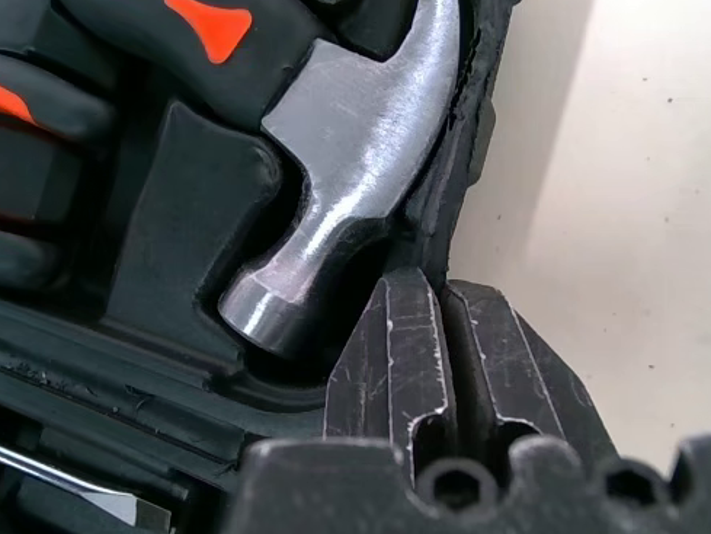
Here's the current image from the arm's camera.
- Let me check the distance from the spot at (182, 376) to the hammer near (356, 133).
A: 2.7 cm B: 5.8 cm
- B: 5.8 cm
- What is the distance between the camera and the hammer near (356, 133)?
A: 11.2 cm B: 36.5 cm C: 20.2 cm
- A: 11.2 cm
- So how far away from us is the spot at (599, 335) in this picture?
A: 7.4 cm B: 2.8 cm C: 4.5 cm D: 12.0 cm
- D: 12.0 cm
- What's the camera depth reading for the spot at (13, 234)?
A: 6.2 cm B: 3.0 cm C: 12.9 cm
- C: 12.9 cm
